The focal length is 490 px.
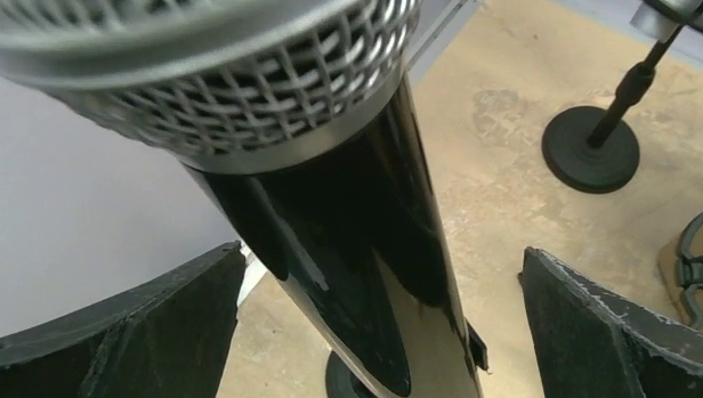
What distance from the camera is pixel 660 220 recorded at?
0.493 meters

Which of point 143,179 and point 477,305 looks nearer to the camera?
point 143,179

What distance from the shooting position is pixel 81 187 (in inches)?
14.26

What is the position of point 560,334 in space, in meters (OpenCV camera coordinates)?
(0.047, 0.031, 0.107)

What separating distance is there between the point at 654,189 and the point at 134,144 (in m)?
0.512

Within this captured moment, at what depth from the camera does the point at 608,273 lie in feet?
1.567

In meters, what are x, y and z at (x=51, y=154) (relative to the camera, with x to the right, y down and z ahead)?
(-0.186, -0.029, 0.329)

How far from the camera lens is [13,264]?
1.161 ft

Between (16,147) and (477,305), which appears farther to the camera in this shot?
(477,305)

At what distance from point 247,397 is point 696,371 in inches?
18.23

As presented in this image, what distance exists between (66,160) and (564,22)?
58.3 cm

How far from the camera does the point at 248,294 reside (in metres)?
0.512

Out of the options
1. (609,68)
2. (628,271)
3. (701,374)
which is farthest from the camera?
(609,68)

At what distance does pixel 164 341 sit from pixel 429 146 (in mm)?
481

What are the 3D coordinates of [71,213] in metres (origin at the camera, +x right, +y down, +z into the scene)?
(-0.195, 0.010, 0.368)

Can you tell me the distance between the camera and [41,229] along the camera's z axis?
35.6 centimetres

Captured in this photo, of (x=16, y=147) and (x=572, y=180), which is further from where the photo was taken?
(x=572, y=180)

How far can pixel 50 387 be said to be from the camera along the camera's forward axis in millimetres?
72

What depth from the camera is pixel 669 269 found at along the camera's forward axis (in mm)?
451

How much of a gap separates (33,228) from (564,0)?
2.119 feet

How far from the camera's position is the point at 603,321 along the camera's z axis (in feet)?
0.281

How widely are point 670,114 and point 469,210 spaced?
281 millimetres

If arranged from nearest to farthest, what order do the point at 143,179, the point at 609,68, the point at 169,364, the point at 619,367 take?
the point at 619,367, the point at 169,364, the point at 143,179, the point at 609,68
